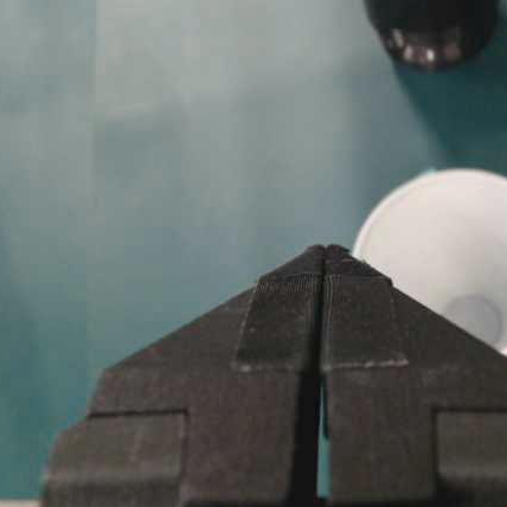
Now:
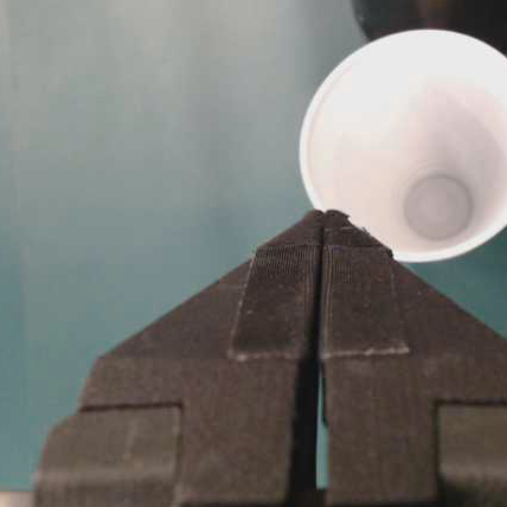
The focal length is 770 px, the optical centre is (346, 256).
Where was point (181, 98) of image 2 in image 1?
[230, 224]
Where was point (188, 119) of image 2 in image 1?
[236, 241]
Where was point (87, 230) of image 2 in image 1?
[142, 338]
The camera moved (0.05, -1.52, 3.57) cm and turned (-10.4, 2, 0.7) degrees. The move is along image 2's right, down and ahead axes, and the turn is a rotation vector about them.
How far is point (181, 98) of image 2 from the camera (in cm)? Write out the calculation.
In image 1: (230, 224)
Lens distortion: small
With the camera's turn undone = (230, 224) rotated by (10.4, -2, -0.7) degrees = (198, 82)
Disparity in x = 198 - 181 = 17 px
Pixels from centre = 198 - 346 = -148 px
Depth = (focal length * move right - pixels from centre * move ahead) / disparity = (770 * 0.05 - (-148) * 3.57) / 17 = (38.5 - (-528.36)) / 17 = 566.86 / 17 = 33.3 cm
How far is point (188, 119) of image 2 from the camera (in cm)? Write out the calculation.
In image 1: (236, 241)
Lens distortion: small
With the camera's turn undone = (236, 241) rotated by (10.4, -2, -0.7) degrees = (205, 100)
Disparity in y = 100 - 119 = -19 px
Pixels from centre = 100 - 256 = -156 px
Depth = (focal length * move down - pixels from centre * move ahead) / disparity = (770 * (-1.52) - (-156) * 3.57) / (-19) = (-1170.4 - (-556.92)) / (-19) = -613.48 / (-19) = 32.3 cm
